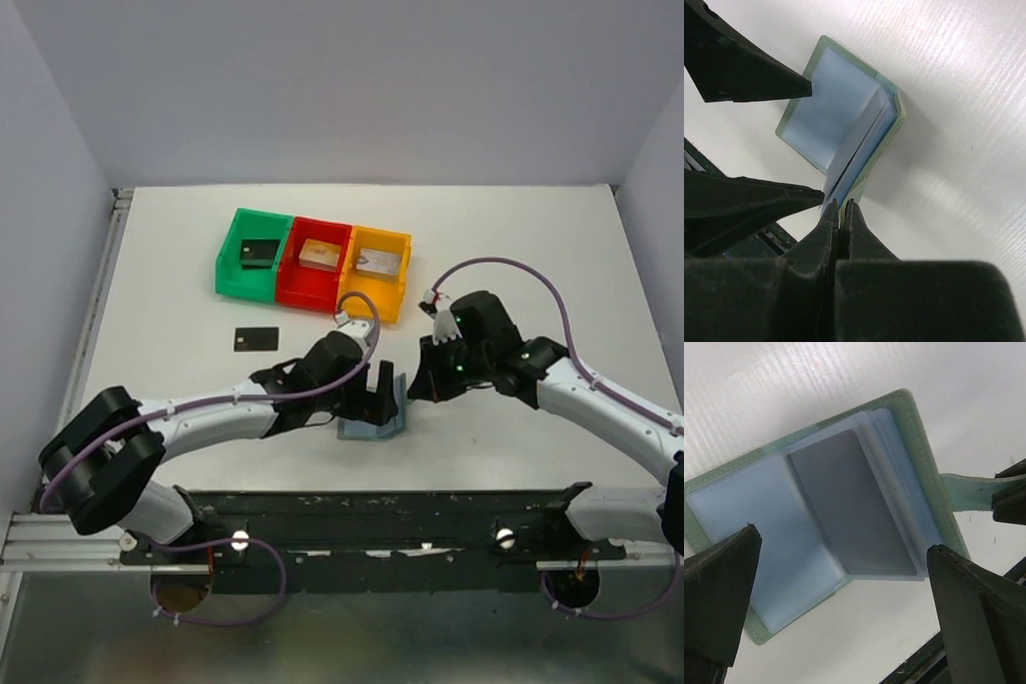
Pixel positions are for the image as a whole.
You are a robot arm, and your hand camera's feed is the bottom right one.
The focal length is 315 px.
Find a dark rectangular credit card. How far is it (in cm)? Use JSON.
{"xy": [849, 505], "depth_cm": 17.4}
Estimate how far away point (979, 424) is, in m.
0.243
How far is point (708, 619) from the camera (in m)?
0.100
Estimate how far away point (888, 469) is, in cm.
14.8
